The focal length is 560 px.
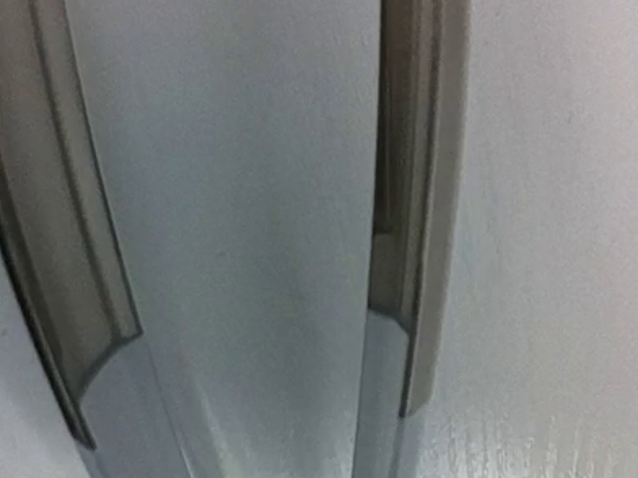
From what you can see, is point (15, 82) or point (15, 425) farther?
point (15, 425)

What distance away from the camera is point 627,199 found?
0.085 meters

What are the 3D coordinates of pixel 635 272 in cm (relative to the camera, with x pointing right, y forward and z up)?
(5.8, 9.1, -0.5)

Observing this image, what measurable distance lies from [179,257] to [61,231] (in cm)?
1.9

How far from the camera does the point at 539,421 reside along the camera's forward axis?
103 mm

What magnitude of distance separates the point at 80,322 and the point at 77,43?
0.044 metres

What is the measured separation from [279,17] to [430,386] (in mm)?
66

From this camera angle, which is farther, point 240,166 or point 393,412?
point 393,412

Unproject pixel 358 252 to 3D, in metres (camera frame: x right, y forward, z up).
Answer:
(0.006, 0.084, -0.002)

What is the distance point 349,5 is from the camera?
70 mm

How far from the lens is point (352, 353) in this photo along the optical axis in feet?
0.299

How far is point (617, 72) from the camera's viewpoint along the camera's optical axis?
0.077 m

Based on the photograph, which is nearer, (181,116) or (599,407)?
(181,116)

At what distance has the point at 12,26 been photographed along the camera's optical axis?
65mm

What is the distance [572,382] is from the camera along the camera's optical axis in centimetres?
10.0

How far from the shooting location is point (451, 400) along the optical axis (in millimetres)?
98

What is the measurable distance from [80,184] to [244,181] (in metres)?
0.024

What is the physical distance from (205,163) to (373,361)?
1.69 inches

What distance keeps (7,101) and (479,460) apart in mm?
107

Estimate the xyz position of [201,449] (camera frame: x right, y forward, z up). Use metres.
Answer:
(-0.022, 0.097, -0.039)

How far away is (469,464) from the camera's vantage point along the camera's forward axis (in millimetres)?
106
